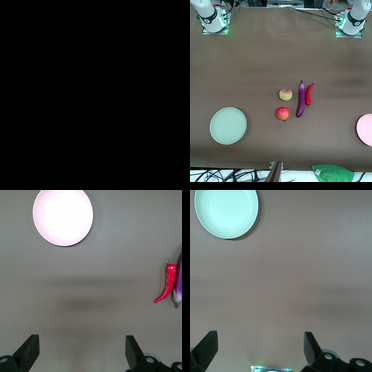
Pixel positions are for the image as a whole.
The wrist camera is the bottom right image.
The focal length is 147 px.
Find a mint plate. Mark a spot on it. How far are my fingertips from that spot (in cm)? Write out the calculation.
Where the fingertips would meet: pixel (262, 335), depth ~ 16.4 cm
Mint plate: pixel (226, 212), depth ~ 53.7 cm
Ahead = object depth - fingertip depth = 53.7 - 16.4 = 37.3 cm
Right of the fingertips ~ -15.7 cm
Down from the fingertips ~ -31.3 cm
Total distance = sqrt(ahead**2 + right**2 + down**2) = sqrt(37.3**2 + (-15.7)**2 + (-31.3)**2) = 51.2 cm
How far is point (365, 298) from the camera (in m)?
0.576
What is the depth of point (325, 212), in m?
0.522
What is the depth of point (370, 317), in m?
0.590
